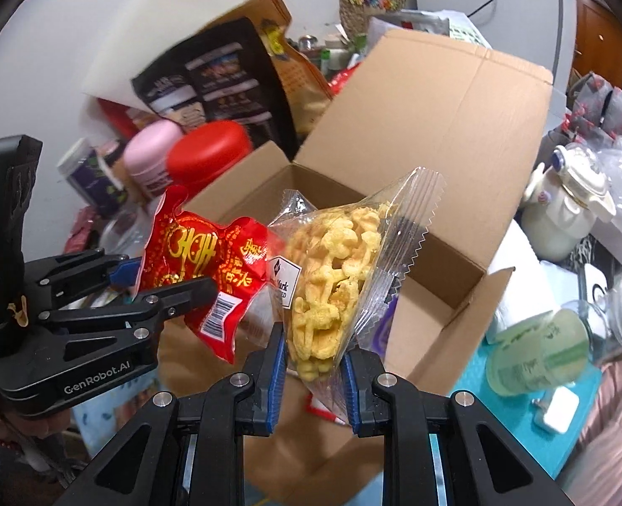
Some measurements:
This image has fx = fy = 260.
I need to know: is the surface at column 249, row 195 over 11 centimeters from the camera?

yes

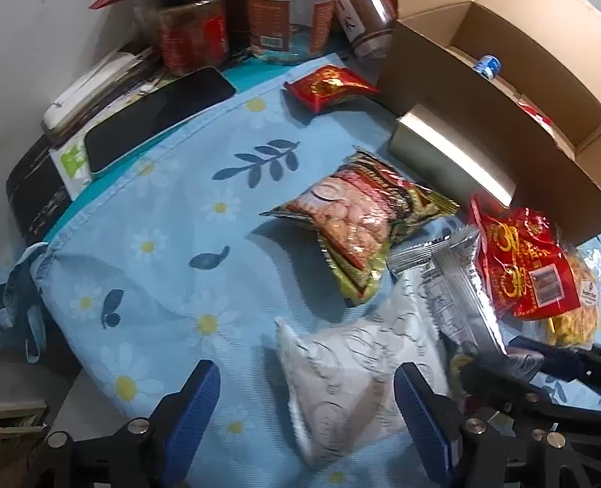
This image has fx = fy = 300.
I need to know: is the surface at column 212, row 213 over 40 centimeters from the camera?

no

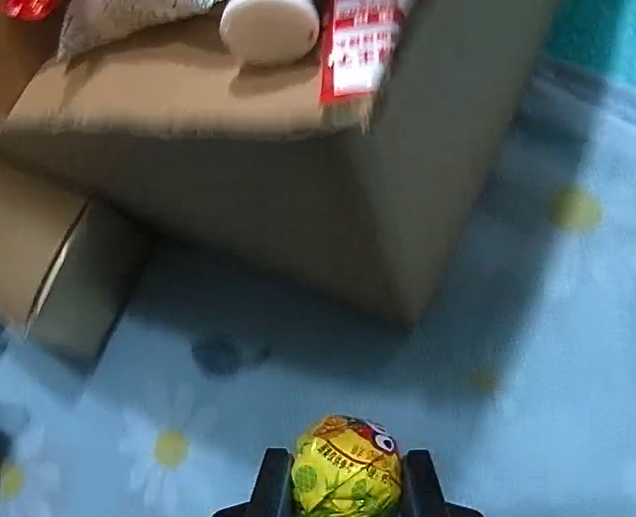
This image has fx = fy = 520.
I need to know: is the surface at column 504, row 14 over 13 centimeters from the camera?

no

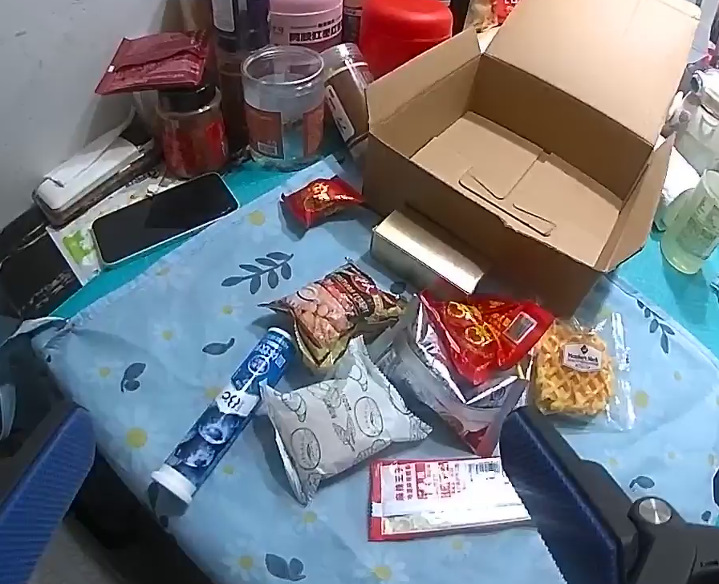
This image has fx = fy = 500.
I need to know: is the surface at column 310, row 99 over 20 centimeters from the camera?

yes

